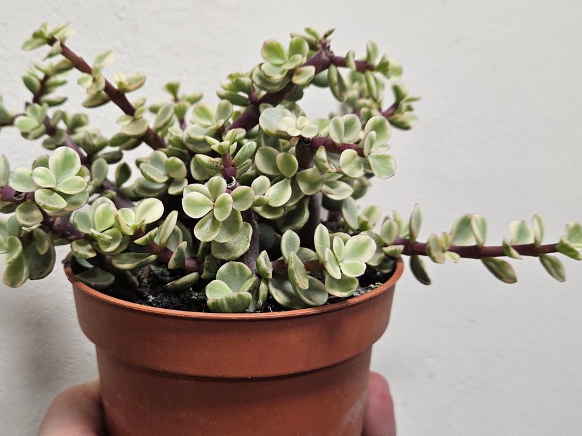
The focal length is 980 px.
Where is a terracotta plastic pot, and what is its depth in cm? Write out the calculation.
Location: (231, 406)
Edges: (107, 424), (364, 389)
Apparent size = sqrt((364 - 107)^2 + (424 - 389)^2) = 259 px
Actual size: about 7.2 cm
Distance = focal length * actual size / apparent size = 980 * 7.2 / 259 = 27.2 cm
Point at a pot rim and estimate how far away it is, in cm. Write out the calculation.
Location: (241, 315)
Edges: (69, 280), (392, 286)
Apparent size = sqrt((392 - 69)^2 + (286 - 280)^2) = 323 px
Actual size: about 8.4 cm
Distance = focal length * actual size / apparent size = 980 * 8.4 / 323 = 25.5 cm
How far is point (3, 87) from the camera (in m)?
0.335
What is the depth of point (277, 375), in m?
0.258
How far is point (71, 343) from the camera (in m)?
0.367
